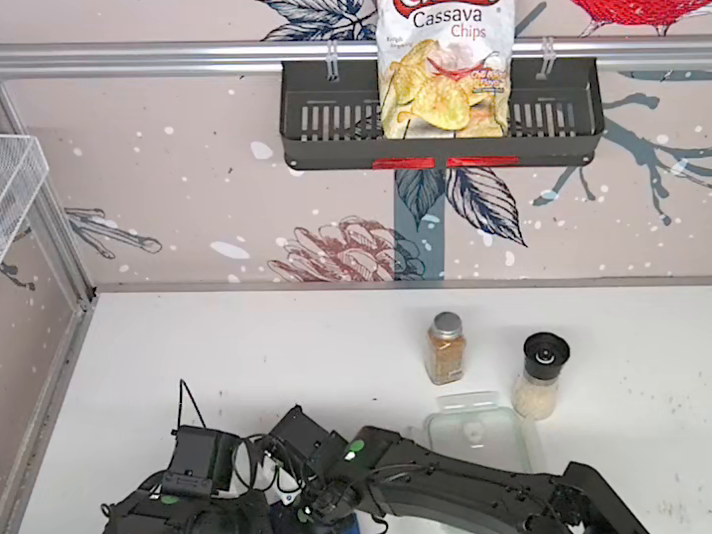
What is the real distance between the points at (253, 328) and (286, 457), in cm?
46.9
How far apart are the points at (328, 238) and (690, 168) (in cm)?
59.0
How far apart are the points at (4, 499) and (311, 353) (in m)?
0.48
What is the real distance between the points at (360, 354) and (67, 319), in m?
0.53
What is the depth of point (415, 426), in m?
1.04
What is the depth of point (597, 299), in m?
1.25
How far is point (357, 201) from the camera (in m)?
1.17
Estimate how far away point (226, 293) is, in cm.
124.5
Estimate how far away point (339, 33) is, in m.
0.97
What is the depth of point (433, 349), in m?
1.04
